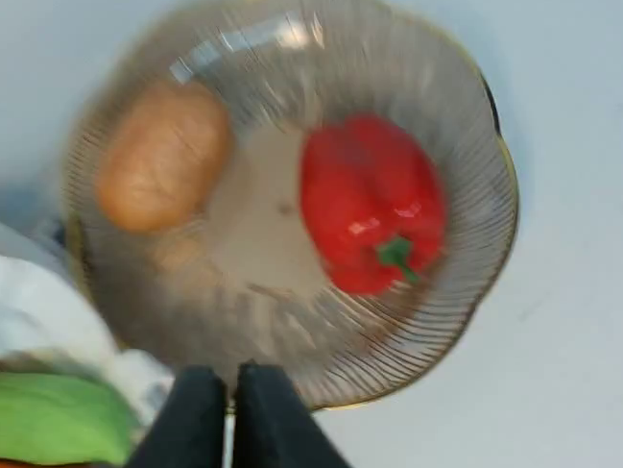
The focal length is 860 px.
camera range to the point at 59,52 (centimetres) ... 41.3
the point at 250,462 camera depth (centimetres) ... 9.8
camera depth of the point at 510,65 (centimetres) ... 50.5
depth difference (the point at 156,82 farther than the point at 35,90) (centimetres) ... 6.7
